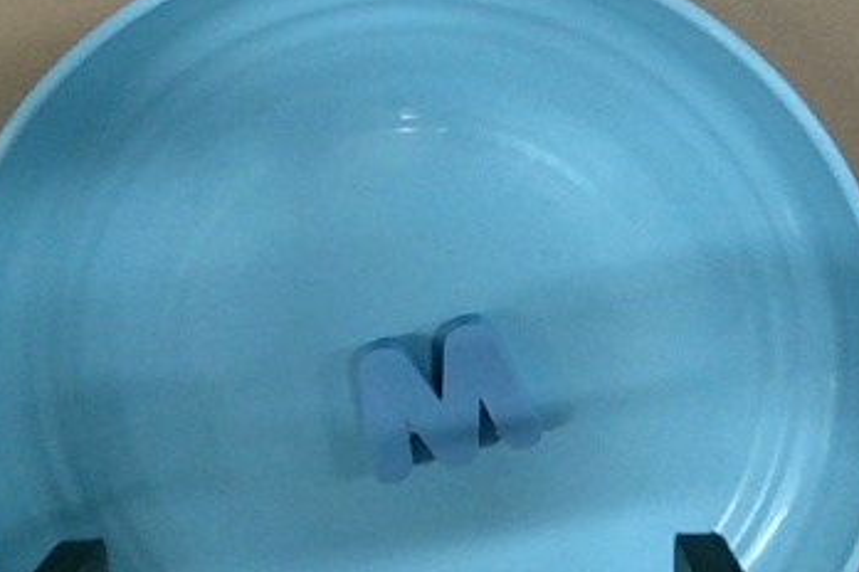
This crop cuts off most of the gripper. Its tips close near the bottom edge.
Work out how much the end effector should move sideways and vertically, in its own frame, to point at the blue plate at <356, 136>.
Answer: left by 0.4 inches, then up by 2.7 inches
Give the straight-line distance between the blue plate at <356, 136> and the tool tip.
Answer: 3.3 inches
